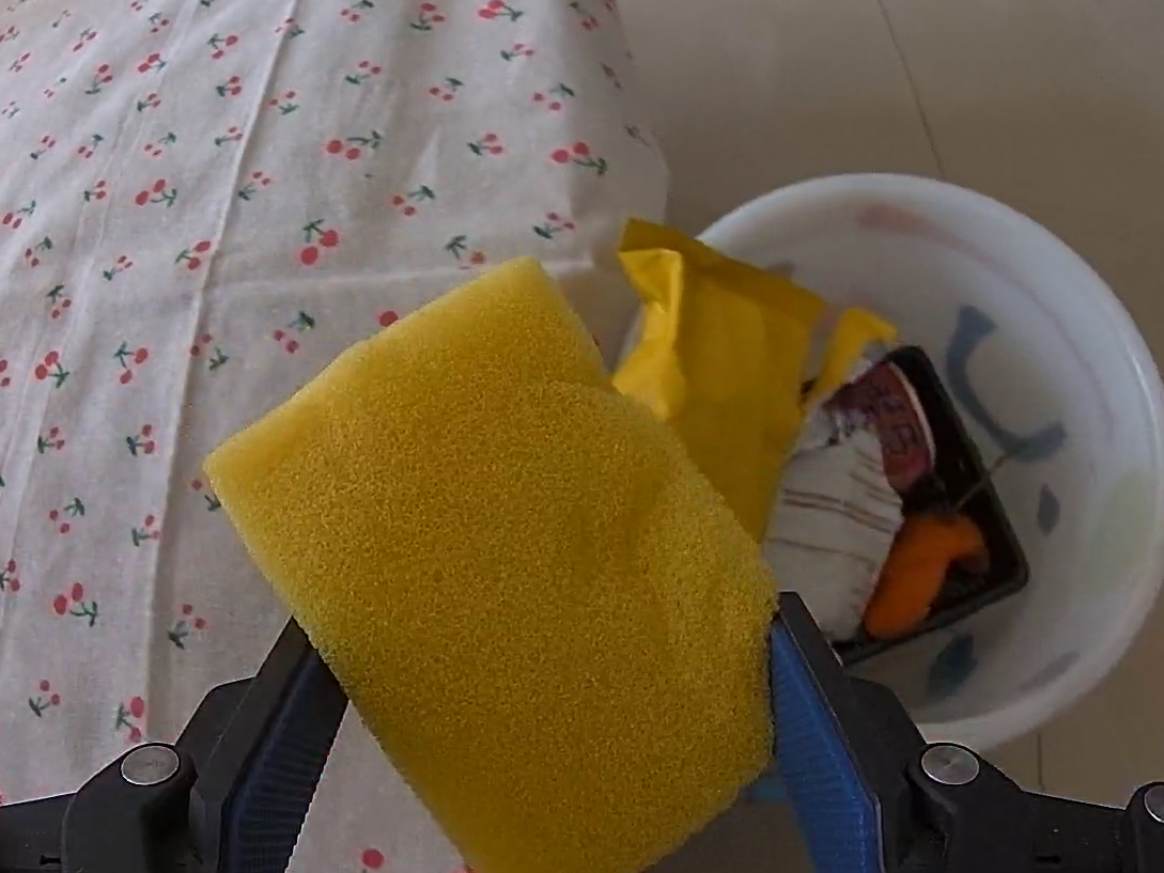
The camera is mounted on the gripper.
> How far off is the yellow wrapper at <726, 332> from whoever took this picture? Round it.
20 cm
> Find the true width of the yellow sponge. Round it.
6 cm
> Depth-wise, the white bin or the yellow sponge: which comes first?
the yellow sponge
